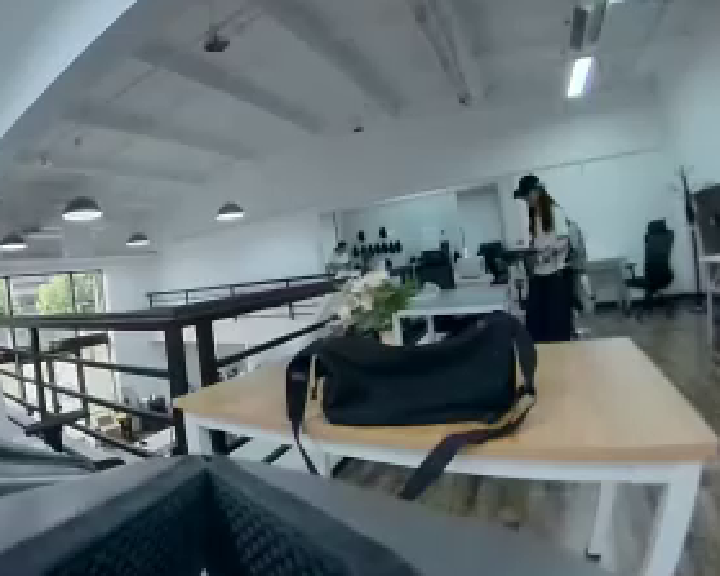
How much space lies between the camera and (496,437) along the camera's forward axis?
70.6 cm

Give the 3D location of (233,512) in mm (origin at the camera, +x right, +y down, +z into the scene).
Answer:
(-28, 57, 87)

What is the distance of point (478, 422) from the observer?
77.0 cm

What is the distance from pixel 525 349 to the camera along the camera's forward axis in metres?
0.81

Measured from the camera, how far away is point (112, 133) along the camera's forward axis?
414.6 cm

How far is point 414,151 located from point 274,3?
355.8 cm

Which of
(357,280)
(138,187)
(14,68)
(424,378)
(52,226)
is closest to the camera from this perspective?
(424,378)

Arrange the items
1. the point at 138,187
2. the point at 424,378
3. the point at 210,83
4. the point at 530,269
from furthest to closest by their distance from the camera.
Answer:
the point at 138,187 → the point at 210,83 → the point at 530,269 → the point at 424,378

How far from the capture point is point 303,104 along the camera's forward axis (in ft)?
17.98

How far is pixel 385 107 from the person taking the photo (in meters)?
5.74

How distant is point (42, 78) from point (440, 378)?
82.75 inches

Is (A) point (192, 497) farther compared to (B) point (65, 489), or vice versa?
(A) point (192, 497)

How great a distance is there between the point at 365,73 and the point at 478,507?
4.89 meters

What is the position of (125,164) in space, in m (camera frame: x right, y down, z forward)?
(-3.320, -1.868, 4.782)

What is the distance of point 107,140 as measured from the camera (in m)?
4.26

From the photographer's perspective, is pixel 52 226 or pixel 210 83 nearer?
pixel 210 83

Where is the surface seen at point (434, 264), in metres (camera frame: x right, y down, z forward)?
(0.783, -0.237, 4.267)

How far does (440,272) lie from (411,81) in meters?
2.89

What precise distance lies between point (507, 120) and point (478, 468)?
617.4cm

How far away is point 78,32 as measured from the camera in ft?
3.83

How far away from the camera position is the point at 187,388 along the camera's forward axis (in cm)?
119.9

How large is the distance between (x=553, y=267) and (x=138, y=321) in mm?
3383

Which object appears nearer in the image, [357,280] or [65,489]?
[65,489]
